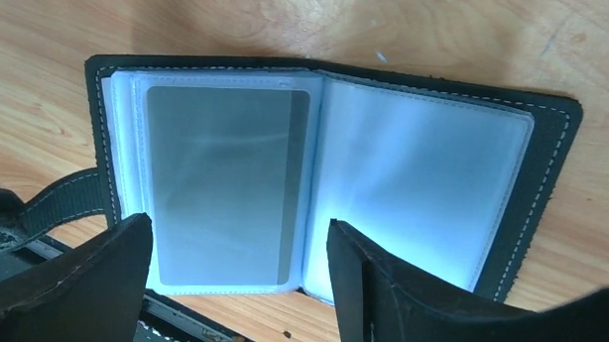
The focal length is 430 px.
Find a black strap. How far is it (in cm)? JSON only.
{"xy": [70, 200], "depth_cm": 15.6}
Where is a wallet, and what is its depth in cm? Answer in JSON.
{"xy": [257, 147], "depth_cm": 14.8}
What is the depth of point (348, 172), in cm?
14.9
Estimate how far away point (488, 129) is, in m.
0.124
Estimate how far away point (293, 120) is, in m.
0.144
